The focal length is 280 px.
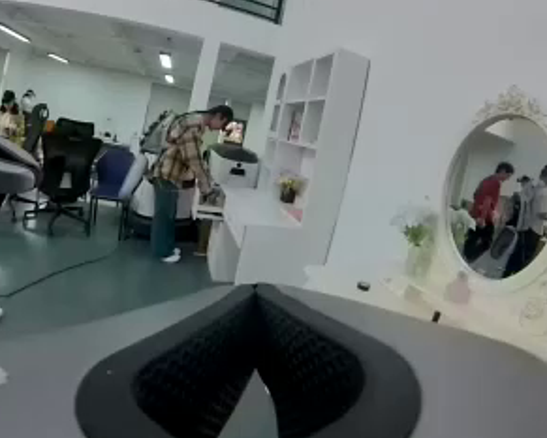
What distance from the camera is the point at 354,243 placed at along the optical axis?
1.667 meters

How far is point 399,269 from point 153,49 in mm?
4534

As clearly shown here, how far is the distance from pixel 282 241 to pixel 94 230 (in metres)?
2.024

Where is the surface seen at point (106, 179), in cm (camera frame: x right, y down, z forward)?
(-171.7, -33.8, 264.8)

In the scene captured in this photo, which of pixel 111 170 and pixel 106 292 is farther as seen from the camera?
pixel 111 170

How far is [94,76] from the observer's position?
5281mm

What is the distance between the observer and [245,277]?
1.796m

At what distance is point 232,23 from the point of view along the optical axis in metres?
3.062

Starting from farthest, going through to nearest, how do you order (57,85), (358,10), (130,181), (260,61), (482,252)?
1. (57,85)
2. (260,61)
3. (130,181)
4. (358,10)
5. (482,252)

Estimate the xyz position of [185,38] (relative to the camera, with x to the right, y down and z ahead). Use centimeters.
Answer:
(-117.9, -233.6, 312.5)

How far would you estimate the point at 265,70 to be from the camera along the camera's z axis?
4.130 meters

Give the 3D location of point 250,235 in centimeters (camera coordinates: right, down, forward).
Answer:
(-13.2, 10.2, 170.9)

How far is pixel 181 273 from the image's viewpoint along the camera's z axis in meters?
2.391

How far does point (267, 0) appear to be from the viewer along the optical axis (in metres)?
3.222

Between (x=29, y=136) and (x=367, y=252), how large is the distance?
318.4 centimetres

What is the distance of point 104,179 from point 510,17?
10.837 feet

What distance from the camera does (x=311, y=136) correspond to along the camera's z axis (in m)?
1.843

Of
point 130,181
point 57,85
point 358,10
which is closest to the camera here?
point 358,10

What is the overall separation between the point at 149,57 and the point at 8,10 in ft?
8.112

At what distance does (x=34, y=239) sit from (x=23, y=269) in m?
0.499

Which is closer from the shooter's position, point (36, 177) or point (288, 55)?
point (36, 177)

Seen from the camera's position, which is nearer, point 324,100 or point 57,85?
point 324,100

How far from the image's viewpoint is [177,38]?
10.479ft
